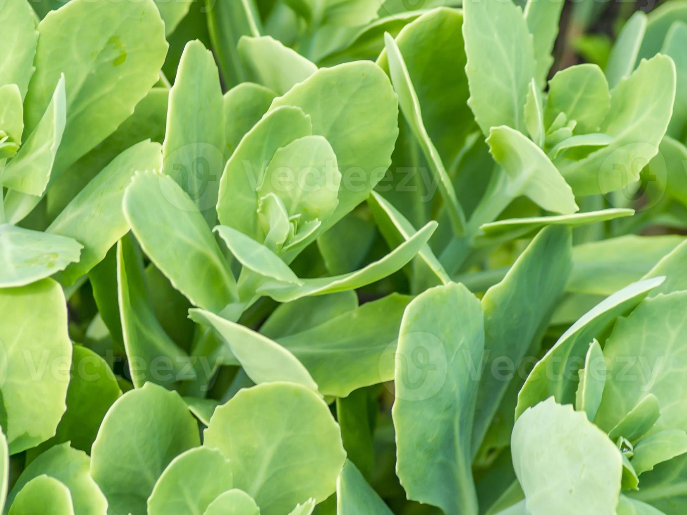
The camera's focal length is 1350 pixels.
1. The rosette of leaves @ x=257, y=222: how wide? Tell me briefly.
7.3 centimetres or so.
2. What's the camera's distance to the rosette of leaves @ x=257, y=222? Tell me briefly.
30.5 centimetres, roughly.
